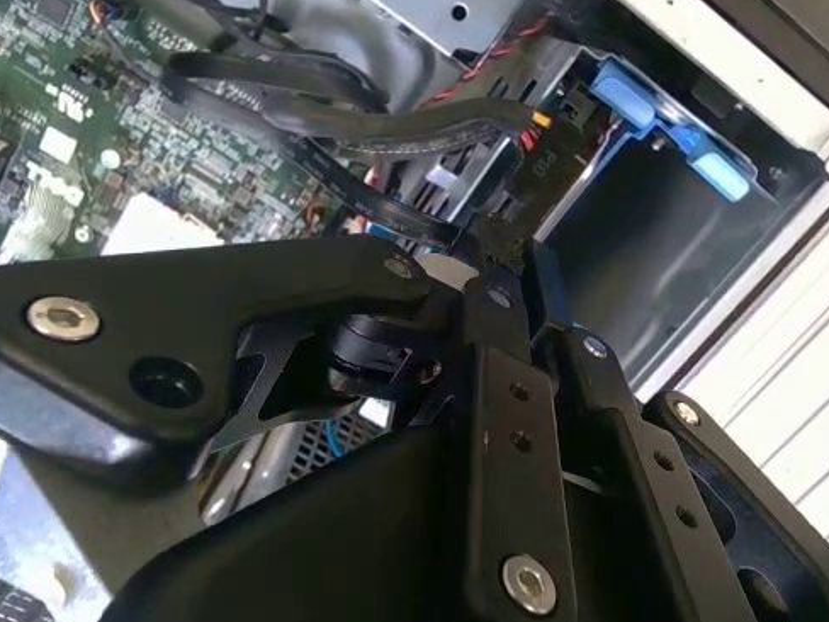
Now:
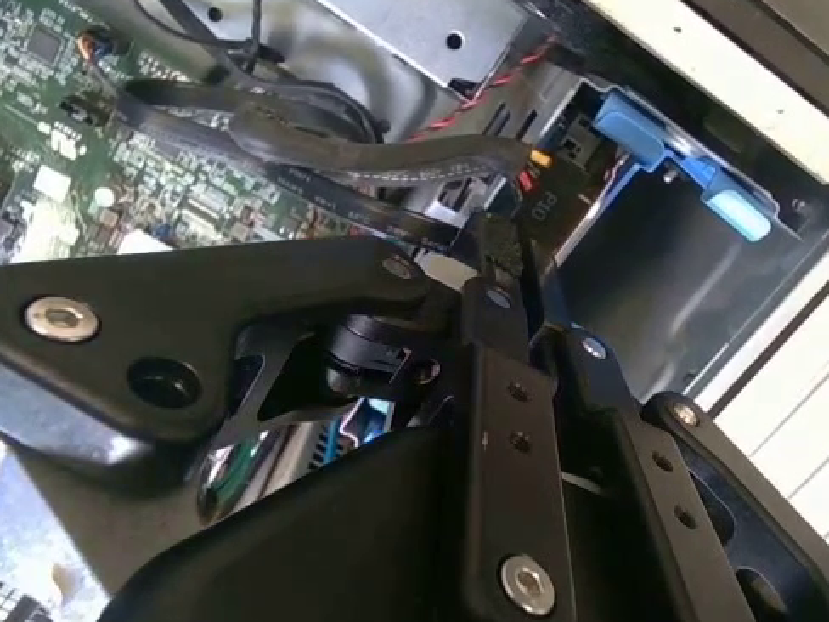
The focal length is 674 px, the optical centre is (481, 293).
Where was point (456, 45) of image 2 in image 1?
[460, 16]
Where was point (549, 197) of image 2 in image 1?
[549, 155]
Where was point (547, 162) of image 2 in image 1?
[548, 123]
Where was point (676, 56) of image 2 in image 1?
[669, 27]
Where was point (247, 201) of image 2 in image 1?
[249, 167]
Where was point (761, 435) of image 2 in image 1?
[736, 405]
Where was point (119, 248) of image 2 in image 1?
[123, 214]
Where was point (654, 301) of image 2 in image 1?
[640, 264]
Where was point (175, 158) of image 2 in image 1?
[180, 123]
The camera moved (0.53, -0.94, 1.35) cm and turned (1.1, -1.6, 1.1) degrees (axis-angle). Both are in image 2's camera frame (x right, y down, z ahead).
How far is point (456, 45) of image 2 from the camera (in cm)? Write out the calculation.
Match in image 1: (460, 16)
Lens distortion: small
Without the rotation = (460, 16) rotated by (-1.1, 1.6, -1.1) degrees = (474, 31)
Disparity in x = 474 - 456 = 18 px
Pixels from centre = 474 - 481 = -7 px
Depth = (focal length × move right - pixels from centre × move ahead) / disparity = (674 × 0.53 - (-7) × 1.35) / 18 = (357.22 - (-9.45)) / 18 = 366.67 / 18 = 20.4 cm
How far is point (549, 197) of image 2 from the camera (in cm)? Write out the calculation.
Match in image 1: (549, 155)
Lens distortion: small
Without the rotation = (549, 155) rotated by (-1.1, 1.6, -1.1) degrees = (565, 167)
Disparity in y = 167 - 197 = -30 px
Pixels from centre = 167 - 293 = -126 px
Depth = (focal length × move down - pixels from centre × move ahead) / disparity = (674 × (-0.94) - (-126) × 1.35) / (-30) = (-633.56 - (-170.1)) / (-30) = -463.46 / (-30) = 15.4 cm
